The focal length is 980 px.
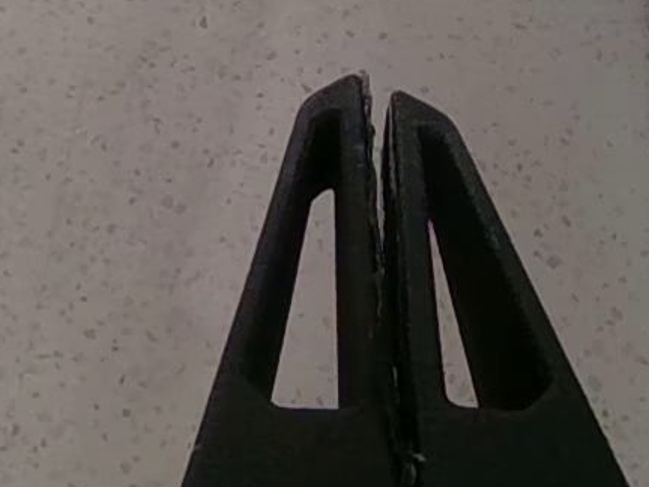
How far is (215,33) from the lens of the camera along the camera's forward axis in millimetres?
364

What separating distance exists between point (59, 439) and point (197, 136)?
0.373 feet

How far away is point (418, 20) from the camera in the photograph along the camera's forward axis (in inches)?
14.51

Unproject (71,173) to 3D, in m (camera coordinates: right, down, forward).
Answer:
(-0.089, -0.025, 0.338)

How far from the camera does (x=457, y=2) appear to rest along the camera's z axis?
1.222 feet

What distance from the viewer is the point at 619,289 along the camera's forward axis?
12.80 inches

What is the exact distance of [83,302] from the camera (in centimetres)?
32.1

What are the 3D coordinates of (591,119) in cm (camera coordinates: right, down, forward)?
(9.5, -4.5, 35.1)

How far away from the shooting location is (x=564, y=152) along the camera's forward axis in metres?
0.346

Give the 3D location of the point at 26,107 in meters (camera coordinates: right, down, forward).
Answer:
(-0.109, -0.050, 0.349)

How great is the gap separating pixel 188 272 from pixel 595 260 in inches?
5.30

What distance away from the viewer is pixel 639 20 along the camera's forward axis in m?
0.371

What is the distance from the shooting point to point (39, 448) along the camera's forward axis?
303 millimetres

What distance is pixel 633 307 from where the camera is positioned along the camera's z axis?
0.323m

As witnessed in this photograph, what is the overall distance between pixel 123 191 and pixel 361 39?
0.106 meters
